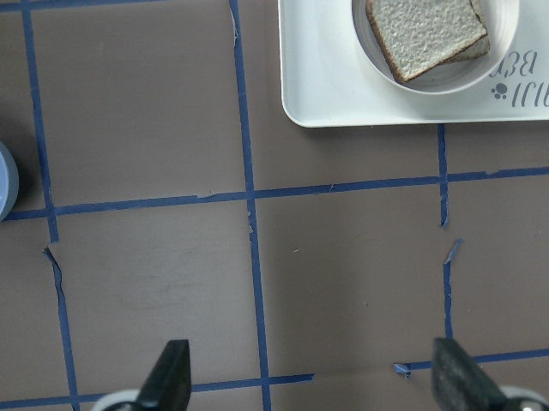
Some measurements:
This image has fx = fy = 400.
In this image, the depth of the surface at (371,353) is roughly 53.9 cm.
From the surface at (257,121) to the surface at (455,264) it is 31.2 cm.
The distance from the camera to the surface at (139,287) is 50.7 cm.
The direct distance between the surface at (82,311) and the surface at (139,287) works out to 8.0 cm.
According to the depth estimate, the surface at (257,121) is 47.7 cm from the camera.
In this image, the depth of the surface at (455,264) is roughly 51.7 cm.
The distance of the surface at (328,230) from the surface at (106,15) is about 36.0 cm.
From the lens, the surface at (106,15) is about 45.2 cm away.
